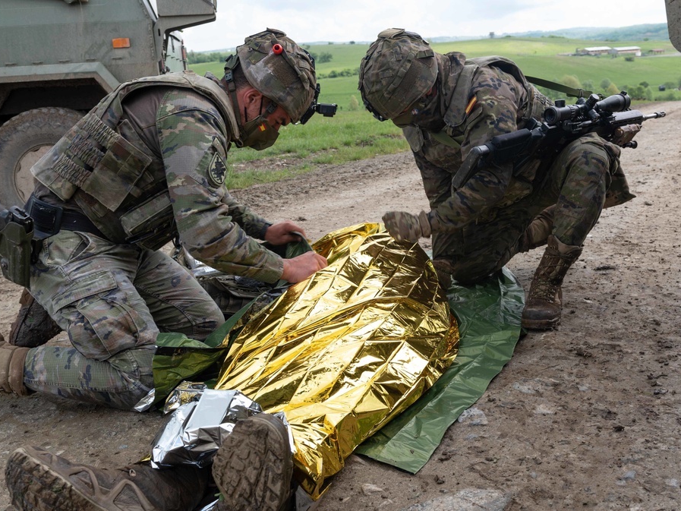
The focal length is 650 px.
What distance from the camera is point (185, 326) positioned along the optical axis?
122 inches

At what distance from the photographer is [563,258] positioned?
3277 millimetres

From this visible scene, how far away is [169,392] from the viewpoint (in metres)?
2.62

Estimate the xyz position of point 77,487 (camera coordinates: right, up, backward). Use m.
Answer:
(-0.74, -0.65, -1.83)

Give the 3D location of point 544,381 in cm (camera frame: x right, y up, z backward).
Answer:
(86, -53, -271)

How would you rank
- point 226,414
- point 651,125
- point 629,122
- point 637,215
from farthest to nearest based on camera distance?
point 651,125 > point 637,215 > point 629,122 > point 226,414

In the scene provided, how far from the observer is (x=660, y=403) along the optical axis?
2.47 m

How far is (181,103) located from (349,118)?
12441 mm

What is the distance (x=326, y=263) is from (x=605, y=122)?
1.78 m

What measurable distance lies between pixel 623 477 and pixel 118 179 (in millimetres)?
2164

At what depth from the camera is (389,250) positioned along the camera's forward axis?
3.18m

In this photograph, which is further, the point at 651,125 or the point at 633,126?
the point at 651,125

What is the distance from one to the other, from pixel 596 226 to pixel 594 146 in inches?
75.5

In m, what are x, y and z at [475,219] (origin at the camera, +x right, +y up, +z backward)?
(0.69, 0.19, -3.33)

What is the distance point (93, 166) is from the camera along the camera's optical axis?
8.71 ft

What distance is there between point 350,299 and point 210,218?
72 cm

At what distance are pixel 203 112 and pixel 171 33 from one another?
4.42 meters

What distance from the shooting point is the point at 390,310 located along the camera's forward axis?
2843mm

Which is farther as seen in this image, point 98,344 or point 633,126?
point 633,126

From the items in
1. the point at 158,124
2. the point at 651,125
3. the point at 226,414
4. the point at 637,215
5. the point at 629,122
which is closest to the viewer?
the point at 226,414

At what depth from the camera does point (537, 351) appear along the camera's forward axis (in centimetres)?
301

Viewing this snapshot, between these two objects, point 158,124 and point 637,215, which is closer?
point 158,124

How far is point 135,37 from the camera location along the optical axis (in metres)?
5.77
